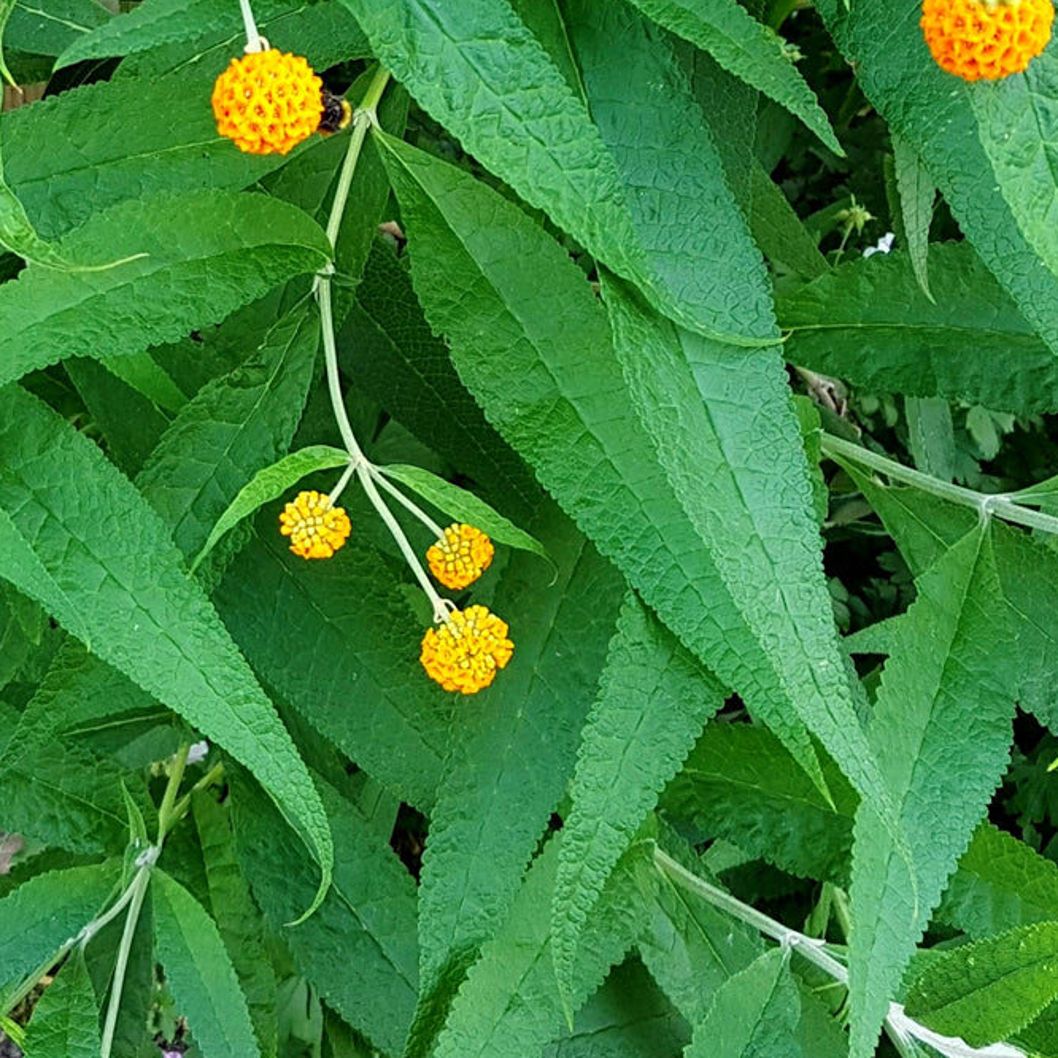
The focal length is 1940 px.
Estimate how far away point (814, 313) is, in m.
0.424
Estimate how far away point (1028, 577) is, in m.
0.415
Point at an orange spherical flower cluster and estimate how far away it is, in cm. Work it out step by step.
Position in the image: (984, 34)
Endpoints: (920, 23), (1050, 38)
Size in the image = √((1050 - 920)² + (38 - 23)²) = 131 px
True size ≈ 1.8 cm
Distance = focal length · true size / size in the image = 1940 · 1.8 / 131 = 26.7 cm
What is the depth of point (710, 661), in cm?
34.3
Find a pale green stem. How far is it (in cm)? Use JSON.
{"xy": [1009, 512], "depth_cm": 40.9}
